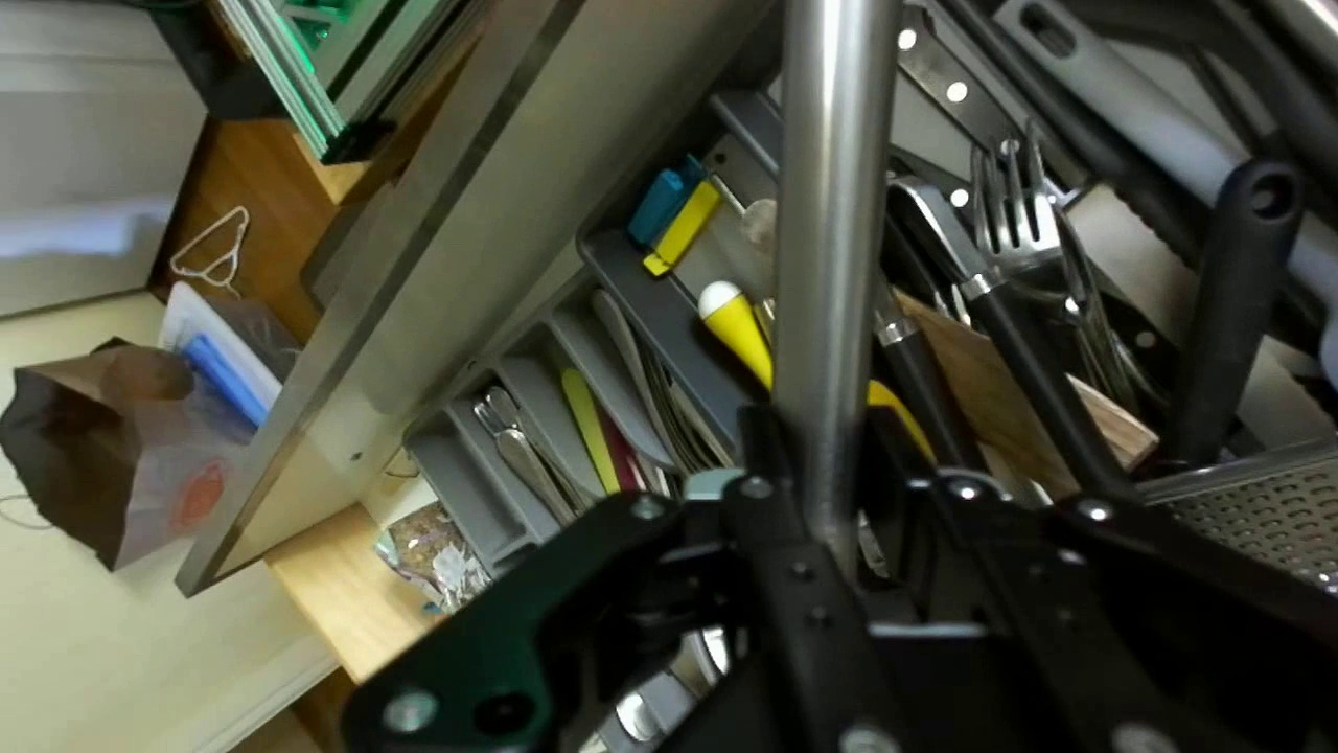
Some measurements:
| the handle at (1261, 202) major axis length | 4.6 inches |
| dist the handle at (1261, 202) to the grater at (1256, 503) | 4.4 inches |
